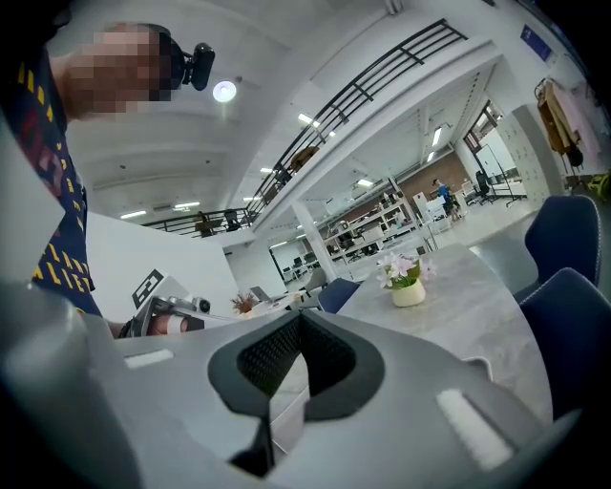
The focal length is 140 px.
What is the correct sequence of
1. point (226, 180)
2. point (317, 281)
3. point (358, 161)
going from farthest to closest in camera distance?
point (226, 180)
point (358, 161)
point (317, 281)

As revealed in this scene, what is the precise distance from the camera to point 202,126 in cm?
354.1

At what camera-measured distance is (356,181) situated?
13.471ft

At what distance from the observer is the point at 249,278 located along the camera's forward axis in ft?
18.233

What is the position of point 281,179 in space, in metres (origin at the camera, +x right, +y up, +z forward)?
(-0.676, 1.869, 4.207)

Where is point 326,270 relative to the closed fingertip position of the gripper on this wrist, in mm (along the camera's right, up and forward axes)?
(559, -686, 3382)

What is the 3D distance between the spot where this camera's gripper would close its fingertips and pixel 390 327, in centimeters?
47.8

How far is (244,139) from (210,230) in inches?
138.58

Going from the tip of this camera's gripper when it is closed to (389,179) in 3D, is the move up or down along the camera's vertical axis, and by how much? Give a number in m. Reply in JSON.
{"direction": "up", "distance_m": 1.091}

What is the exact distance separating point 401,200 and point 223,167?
21.843 ft

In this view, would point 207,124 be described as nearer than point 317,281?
No

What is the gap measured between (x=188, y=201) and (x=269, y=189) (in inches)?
174.46

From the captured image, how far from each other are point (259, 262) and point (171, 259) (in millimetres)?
4065

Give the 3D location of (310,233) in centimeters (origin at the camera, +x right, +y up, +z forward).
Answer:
(18.1, 17.4, 358.2)

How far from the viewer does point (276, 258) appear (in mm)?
6429

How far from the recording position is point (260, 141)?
14.008ft

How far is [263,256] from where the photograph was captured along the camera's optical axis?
632.2cm

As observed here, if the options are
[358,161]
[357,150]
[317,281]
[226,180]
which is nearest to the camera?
[317,281]

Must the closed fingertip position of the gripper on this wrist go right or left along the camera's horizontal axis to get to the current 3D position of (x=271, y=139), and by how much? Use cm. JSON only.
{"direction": "left", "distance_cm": 111.7}

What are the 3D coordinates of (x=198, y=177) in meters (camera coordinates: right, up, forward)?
(-4.417, 2.661, 5.049)

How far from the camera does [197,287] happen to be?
7.303 ft

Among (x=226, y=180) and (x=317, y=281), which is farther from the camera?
(x=226, y=180)

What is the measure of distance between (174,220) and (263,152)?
13.010 feet

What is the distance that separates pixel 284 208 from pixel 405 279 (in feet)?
12.604

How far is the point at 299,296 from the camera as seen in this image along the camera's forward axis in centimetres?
136.2

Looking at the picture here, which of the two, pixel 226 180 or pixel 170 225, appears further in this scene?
pixel 226 180

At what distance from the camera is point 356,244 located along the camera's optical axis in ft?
10.428
